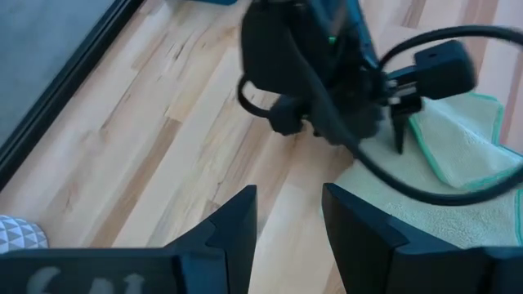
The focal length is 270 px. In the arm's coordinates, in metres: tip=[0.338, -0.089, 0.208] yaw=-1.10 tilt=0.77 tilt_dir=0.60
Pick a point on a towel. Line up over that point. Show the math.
Towel: pixel (454, 160)
Spot straight below the gripper: (298, 241)
Offset right in the image ≈ 0.177 m
Offset up in the image ≈ 0.079 m
Image right, in the arm's axes = (cos(yaw), sin(yaw)) = (cos(-1.10), sin(-1.10)) = (0.454, -0.891)
Image up, in the arm's axes = (-sin(yaw), cos(yaw)) = (0.891, 0.454)
Move = offset right × image right + offset up × image up = 0.177 × (0.454, -0.891) + 0.079 × (0.891, 0.454) = (0.151, -0.122) m
Target = tip + move = (0.338, -0.089) + (0.151, -0.122) = (0.489, -0.211) m
Distance to move = √(0.151² + (-0.122)²) = 0.194 m
Lined up before the move (within 0.02 m)? 0.194 ≥ 0.02, so no
